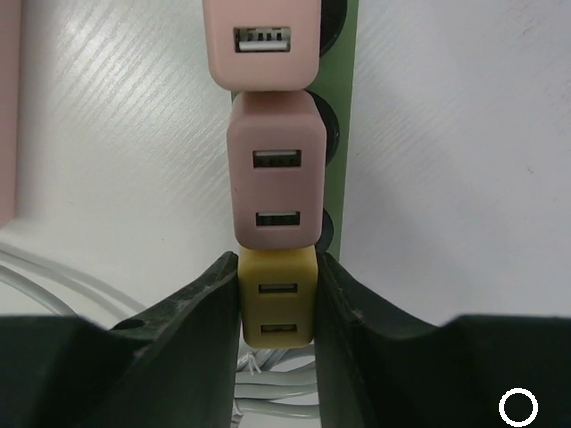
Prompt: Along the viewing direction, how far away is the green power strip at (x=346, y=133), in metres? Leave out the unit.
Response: 0.136

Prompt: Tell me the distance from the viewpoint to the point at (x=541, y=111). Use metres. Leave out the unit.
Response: 0.164

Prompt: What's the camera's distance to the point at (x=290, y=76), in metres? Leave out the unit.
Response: 0.077

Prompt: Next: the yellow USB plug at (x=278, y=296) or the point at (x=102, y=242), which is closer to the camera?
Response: yellow USB plug at (x=278, y=296)

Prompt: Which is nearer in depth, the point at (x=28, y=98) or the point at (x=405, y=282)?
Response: point at (x=28, y=98)

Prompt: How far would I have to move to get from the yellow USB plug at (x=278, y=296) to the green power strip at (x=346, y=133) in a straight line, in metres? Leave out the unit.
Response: 0.067

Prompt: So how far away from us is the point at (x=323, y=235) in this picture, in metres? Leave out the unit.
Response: 0.154

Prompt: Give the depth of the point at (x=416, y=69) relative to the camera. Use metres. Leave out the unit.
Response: 0.151

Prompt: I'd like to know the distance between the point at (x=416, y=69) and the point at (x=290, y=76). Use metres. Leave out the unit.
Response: 0.098

